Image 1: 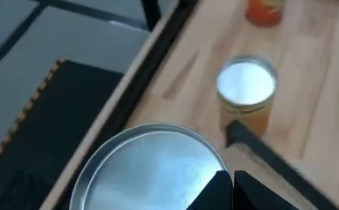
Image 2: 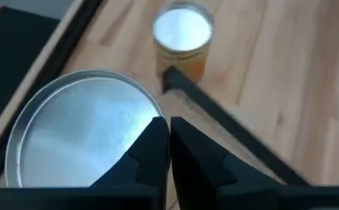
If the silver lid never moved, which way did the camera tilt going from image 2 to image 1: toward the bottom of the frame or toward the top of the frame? toward the top of the frame
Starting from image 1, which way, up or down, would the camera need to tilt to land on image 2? down
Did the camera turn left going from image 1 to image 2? no
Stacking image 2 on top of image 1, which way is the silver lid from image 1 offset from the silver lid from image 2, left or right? right
